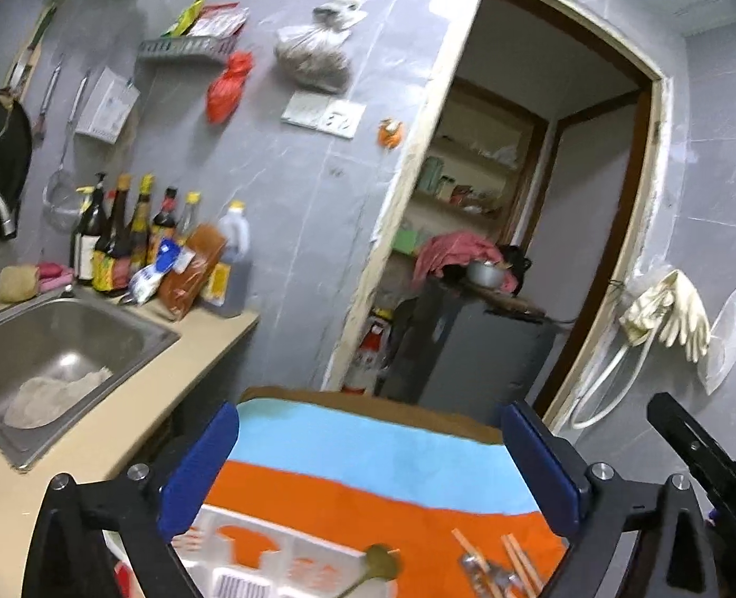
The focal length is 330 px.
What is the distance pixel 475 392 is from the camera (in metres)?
1.255

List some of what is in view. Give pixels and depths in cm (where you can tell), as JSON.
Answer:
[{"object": "doorway", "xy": [508, 261]}, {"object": "brass spoon", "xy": [376, 569], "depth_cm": 15.4}, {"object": "steel sink", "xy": [54, 345]}, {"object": "white slotted utensil holder", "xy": [270, 582], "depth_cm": 18.9}]

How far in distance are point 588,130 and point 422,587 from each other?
197.8 cm

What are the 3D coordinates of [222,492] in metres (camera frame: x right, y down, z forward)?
(-0.160, 0.209, 0.284)

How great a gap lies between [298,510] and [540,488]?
31.3 centimetres

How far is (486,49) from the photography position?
1554mm

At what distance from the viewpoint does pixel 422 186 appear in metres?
1.950

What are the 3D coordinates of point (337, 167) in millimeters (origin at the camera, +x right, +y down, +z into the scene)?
(-68, -296, 692)

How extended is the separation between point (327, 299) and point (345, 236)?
0.510 ft

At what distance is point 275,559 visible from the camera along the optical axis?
6.95 inches

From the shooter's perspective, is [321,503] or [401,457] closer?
[321,503]

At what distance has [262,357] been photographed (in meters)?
0.810

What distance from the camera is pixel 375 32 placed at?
1.946ft

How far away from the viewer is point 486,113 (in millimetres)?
1829

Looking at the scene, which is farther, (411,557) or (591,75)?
(591,75)

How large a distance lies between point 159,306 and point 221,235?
212 millimetres

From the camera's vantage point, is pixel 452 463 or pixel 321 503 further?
pixel 452 463

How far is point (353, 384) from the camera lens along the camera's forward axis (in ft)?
6.037
